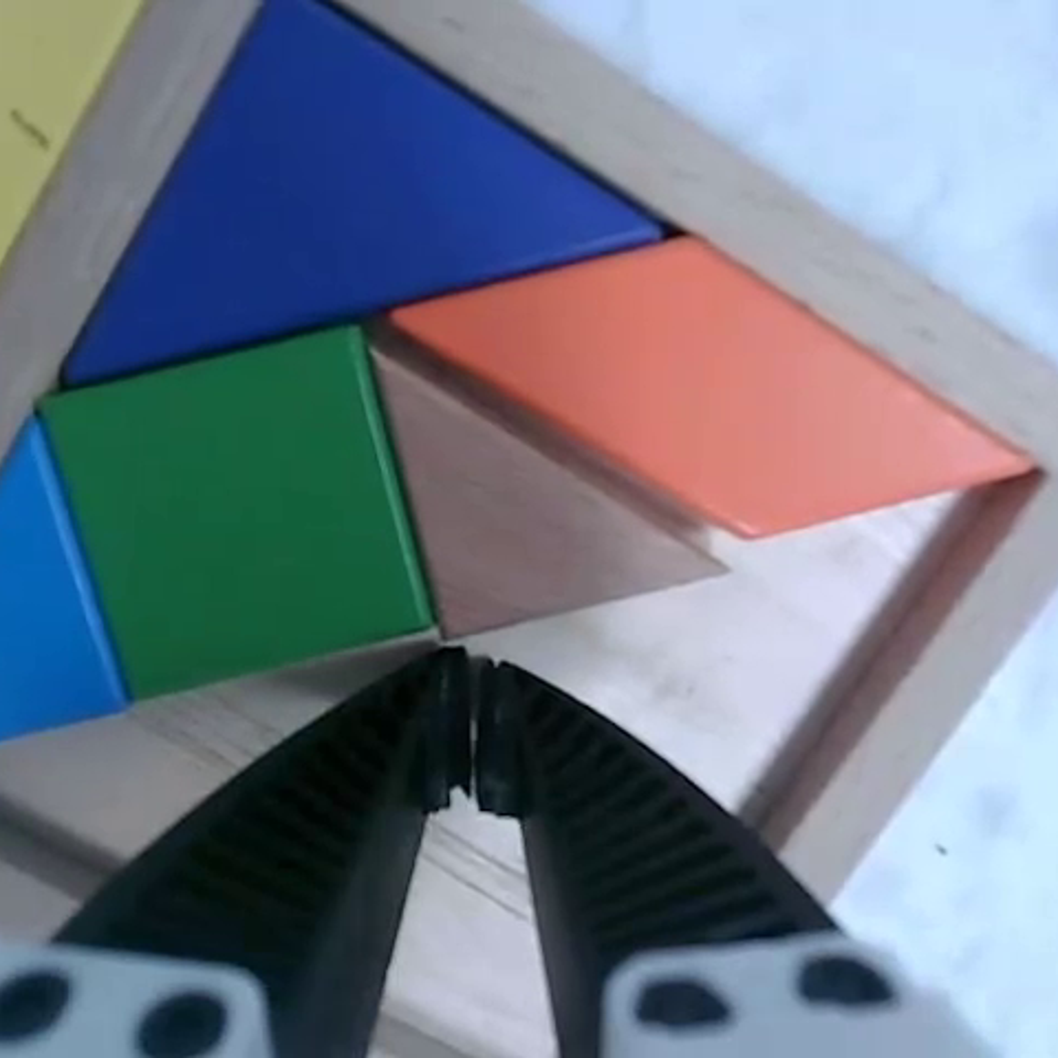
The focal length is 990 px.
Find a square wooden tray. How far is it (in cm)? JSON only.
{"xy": [944, 649], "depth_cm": 12.1}
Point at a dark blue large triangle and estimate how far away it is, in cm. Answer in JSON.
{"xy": [340, 199], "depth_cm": 10.7}
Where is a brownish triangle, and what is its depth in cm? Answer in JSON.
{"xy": [525, 519], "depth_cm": 11.3}
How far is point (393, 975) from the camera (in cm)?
13.0
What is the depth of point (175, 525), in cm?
11.1
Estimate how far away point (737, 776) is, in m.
0.129
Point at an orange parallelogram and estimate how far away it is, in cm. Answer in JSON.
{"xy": [713, 375], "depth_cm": 11.2}
